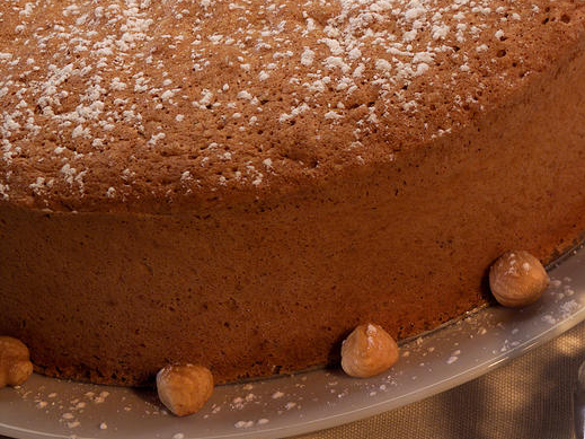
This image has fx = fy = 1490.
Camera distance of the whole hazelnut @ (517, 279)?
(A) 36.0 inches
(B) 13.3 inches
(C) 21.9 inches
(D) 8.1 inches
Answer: (B) 13.3 inches
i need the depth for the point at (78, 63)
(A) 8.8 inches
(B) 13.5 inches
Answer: (B) 13.5 inches
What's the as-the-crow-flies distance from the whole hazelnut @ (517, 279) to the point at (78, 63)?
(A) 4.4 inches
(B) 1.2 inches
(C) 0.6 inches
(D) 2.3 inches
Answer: (A) 4.4 inches
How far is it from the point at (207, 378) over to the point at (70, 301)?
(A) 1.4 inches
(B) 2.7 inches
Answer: (A) 1.4 inches
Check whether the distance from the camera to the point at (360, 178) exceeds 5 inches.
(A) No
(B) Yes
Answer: (B) Yes
